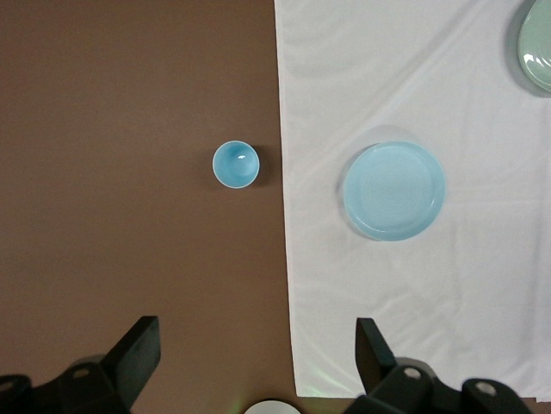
Operator: Please report the distance between the lens and the blue plate seen at (x=393, y=191).
Robot: 0.621 m
Operator: How far is it from the point at (x=89, y=345) over to the blue plate seen at (x=393, y=191)?
Robot: 0.704 m
Operator: Give me the range from the camera to the point at (x=89, y=345).
Robot: 0.708 m
Operator: For the point at (x=48, y=192) and the point at (x=382, y=383), how much farther from the camera is the first?
Robot: 0.547 m
Operator: Compute the depth of the point at (x=414, y=323) in camera coordinates.
Robot: 0.670 m
Operator: From the camera, how far is the point at (x=330, y=218)?
Robot: 0.639 m
Operator: Is the point at (x=199, y=241) less than 0.9 m out from the lens? Reply YES or NO.
Robot: YES
Operator: Is the separation between the point at (x=104, y=352) and the camera under 0.5 m? Reply YES or NO.
Robot: NO
